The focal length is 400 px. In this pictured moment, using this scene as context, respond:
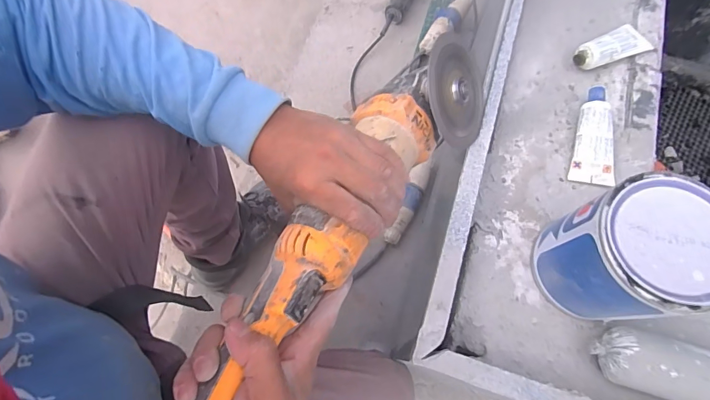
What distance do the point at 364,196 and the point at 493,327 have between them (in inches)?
7.59

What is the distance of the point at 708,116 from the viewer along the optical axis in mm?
1720

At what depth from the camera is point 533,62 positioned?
500mm

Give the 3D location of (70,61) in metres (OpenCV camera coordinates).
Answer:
(-0.218, -0.106, 0.310)

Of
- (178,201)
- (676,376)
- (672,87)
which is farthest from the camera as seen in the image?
(672,87)

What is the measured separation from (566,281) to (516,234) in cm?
8.1

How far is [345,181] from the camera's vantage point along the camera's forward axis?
29.8 cm

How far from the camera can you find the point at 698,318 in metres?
0.386

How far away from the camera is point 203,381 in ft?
0.829

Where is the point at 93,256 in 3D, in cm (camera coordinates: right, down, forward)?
(-26.7, 5.7, 41.4)

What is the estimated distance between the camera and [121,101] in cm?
32.8

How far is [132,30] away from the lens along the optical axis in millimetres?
318

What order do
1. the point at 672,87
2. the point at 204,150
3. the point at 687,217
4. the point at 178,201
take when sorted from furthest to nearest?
the point at 672,87, the point at 178,201, the point at 204,150, the point at 687,217

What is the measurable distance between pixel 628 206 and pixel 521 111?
209mm

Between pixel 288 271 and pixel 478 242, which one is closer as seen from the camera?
pixel 288 271

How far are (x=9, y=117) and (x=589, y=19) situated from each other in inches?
25.11

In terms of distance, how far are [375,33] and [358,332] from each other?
72.8 cm

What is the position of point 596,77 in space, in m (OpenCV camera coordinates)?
(0.291, -0.148, 0.489)

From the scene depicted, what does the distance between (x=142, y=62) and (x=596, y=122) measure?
44.6cm

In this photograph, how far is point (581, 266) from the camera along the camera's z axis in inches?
12.48

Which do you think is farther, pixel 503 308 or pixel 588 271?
pixel 503 308

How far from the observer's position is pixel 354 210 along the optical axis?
0.287 meters

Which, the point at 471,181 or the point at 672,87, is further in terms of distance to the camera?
the point at 672,87
